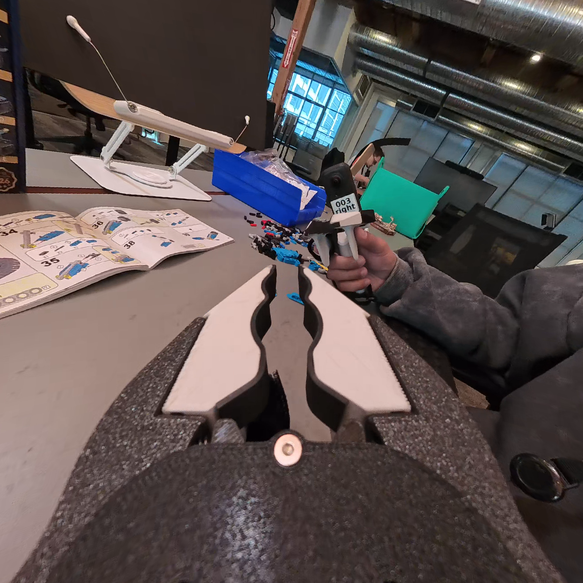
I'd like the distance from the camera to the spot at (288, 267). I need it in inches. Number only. 17.6
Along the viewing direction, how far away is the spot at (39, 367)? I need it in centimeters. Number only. 16.6
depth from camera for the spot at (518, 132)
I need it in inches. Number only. 172.9
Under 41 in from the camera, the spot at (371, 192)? no
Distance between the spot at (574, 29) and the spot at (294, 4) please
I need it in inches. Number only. 163.1
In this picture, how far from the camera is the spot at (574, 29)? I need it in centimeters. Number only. 222.0
